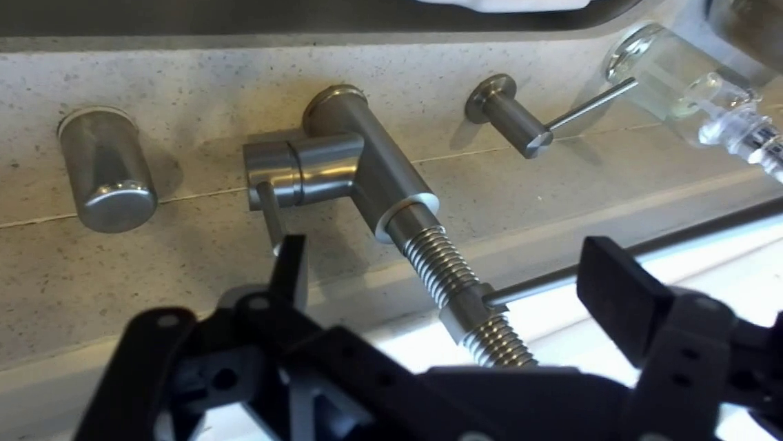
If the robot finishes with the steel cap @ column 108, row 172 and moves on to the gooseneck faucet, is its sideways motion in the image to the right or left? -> right
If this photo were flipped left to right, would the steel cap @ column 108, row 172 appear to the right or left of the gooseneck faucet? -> right
